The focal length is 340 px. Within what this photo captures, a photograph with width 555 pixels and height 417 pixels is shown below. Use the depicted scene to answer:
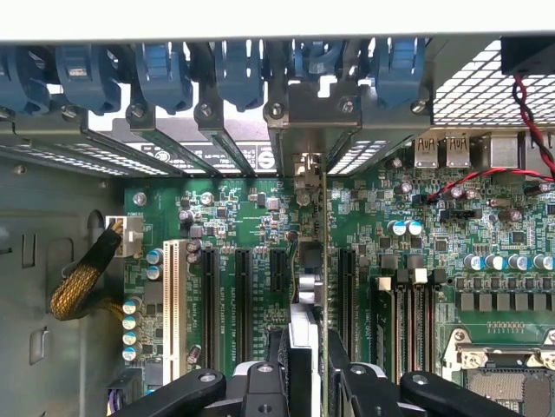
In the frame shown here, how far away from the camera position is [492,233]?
0.671ft

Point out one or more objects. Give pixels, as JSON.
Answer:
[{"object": "gpu", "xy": [304, 300]}]

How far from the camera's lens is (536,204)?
204mm

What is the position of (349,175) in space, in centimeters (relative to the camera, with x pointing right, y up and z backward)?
(4.3, 2.2, -20.1)

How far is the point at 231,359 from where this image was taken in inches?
8.17

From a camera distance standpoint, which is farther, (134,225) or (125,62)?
(134,225)

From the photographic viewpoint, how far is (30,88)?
0.09 meters

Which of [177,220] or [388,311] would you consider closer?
[388,311]

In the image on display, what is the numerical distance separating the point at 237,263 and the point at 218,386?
4.34 inches

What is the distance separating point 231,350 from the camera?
20.8 centimetres

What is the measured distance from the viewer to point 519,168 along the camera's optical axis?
178 mm

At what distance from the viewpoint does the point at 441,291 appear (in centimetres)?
20.5

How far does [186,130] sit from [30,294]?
0.10 metres

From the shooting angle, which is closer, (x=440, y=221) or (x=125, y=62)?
(x=125, y=62)

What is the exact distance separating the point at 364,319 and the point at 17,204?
18.6cm

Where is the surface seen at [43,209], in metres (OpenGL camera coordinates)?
(-0.105, 0.001, -0.153)

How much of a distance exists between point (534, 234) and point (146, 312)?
241 millimetres

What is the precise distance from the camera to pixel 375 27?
57 millimetres
